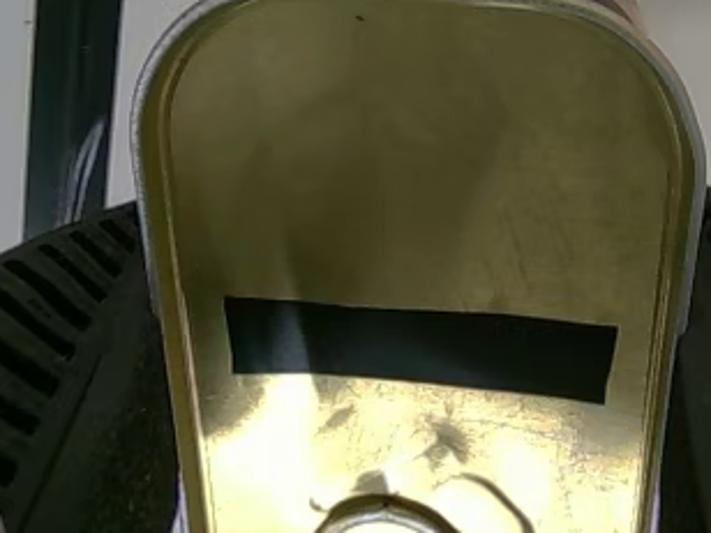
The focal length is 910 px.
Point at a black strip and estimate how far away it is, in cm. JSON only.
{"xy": [421, 349], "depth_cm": 9.5}
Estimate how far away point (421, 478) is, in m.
0.10
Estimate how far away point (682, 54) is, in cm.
18.0
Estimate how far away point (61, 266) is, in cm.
9.7
